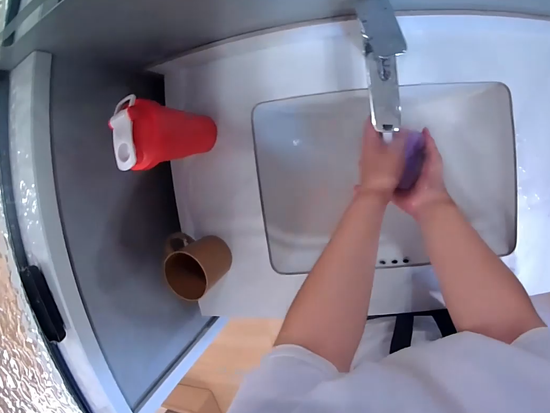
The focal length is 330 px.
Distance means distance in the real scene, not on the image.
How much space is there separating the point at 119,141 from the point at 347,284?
350 mm

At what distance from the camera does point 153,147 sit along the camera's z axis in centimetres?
41.3

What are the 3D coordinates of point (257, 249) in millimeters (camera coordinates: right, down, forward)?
(-32, 78, 598)

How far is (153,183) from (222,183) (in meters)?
0.143

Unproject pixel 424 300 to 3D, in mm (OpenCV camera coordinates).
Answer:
(249, 164, 499)

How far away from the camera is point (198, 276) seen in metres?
0.509

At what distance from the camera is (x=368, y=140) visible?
44.2 centimetres

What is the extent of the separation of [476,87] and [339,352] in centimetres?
47.0

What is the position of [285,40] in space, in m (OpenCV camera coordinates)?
(0.007, -0.274, 0.496)

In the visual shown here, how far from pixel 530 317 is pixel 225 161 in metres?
0.527

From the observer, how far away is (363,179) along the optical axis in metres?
0.446

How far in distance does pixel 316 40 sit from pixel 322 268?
0.359 metres

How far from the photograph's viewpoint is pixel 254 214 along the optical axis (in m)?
0.569

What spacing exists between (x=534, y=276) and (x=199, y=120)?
2.113 ft

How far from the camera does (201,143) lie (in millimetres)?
536

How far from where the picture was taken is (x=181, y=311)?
694 mm

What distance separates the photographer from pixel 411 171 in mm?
465

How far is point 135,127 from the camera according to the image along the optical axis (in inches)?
15.03
